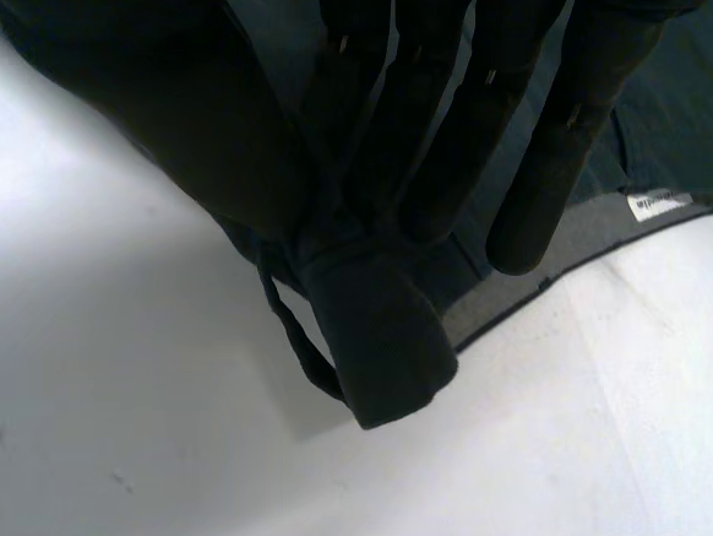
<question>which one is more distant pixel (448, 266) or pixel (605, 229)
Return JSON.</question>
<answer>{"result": "pixel (605, 229)"}</answer>
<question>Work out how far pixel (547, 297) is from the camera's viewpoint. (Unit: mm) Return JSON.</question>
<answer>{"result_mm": 231}</answer>
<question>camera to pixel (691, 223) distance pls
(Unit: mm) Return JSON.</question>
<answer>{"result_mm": 292}</answer>
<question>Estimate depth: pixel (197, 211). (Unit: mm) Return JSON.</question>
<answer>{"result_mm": 165}</answer>
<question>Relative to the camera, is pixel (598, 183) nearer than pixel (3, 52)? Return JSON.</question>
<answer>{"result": false}</answer>
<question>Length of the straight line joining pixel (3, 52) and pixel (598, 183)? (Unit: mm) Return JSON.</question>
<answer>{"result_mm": 270}</answer>
